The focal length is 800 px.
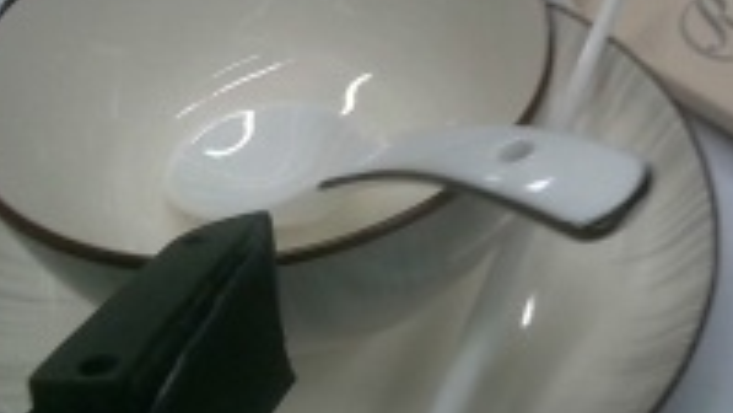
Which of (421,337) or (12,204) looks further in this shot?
(421,337)

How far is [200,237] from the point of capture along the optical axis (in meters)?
0.093

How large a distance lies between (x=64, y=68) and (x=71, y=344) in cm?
12.5

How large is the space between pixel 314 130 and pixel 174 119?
3.3cm

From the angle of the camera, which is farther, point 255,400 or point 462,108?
point 462,108

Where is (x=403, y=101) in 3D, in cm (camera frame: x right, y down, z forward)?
(1.0, -2.6, 19.9)

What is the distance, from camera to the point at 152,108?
200 millimetres

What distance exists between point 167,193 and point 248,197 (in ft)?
0.062

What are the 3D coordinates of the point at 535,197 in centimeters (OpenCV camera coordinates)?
(2.4, -0.1, 11.2)

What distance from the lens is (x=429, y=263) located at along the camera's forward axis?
142mm

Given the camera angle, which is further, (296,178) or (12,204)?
(296,178)

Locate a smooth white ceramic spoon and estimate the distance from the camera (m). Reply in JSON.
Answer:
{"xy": [447, 160], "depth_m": 0.129}

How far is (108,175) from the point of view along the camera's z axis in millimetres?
188

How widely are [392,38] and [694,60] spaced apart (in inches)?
4.34

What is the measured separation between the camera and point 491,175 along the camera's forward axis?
120mm

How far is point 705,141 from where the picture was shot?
0.228m

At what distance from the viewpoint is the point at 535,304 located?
19.2 centimetres

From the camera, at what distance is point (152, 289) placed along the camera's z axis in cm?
8.2
